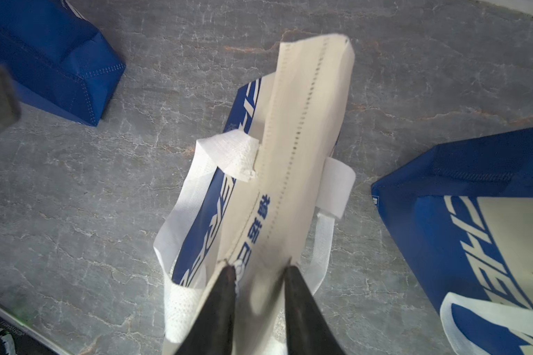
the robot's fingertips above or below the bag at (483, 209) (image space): Below.
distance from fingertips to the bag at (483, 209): 6.6 inches.
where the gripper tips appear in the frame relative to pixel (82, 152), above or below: Below.
